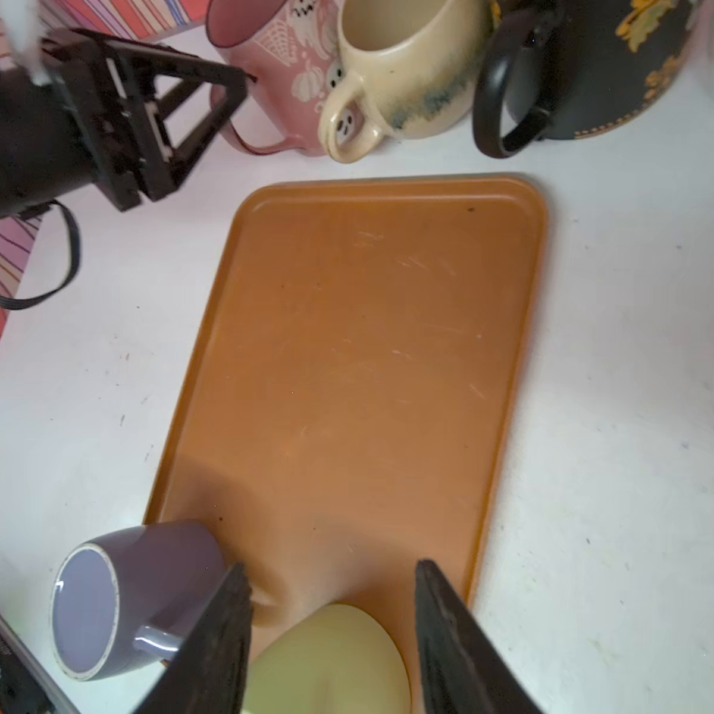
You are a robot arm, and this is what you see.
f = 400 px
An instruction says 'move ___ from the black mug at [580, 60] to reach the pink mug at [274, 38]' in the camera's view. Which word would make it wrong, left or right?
right
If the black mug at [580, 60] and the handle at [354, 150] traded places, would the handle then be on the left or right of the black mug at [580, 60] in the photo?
right
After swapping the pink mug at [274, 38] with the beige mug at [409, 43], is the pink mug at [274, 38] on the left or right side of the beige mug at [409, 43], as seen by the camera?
right
